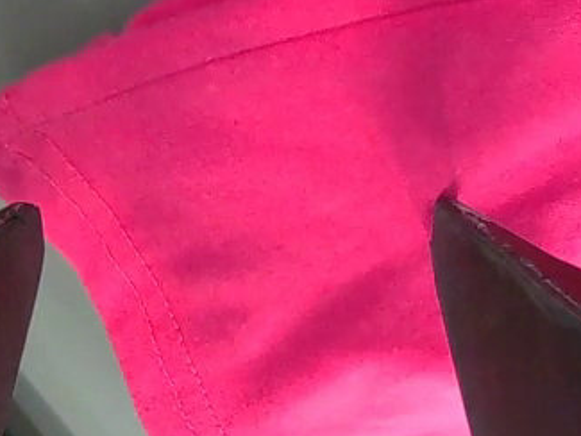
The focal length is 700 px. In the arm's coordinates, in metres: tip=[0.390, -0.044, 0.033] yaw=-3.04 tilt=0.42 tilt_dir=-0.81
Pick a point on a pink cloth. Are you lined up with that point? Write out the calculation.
Pink cloth: at (528, 16)
Going straight down, the gripper lands at: (233, 219)
Offset right in the image ≈ 0.050 m
Offset up in the image ≈ 0.051 m
Image right, in the arm's axes = (cos(yaw), sin(yaw)) = (cos(-3.04), sin(-3.04)) = (-0.995, -0.101)
Image up, in the arm's axes = (-sin(yaw), cos(yaw)) = (0.101, -0.995)
Move = offset right · image right + offset up · image up = 0.050 · (-0.995, -0.101) + 0.051 · (0.101, -0.995) = (-0.045, -0.056) m
Goal = tip + move = (0.390, -0.044) + (-0.045, -0.056) = (0.345, -0.100) m
Length of the move = √((-0.045)² + (-0.056)²) = 0.072 m
Lined up (within 0.02 m)? 0.072 ≥ 0.02, so no
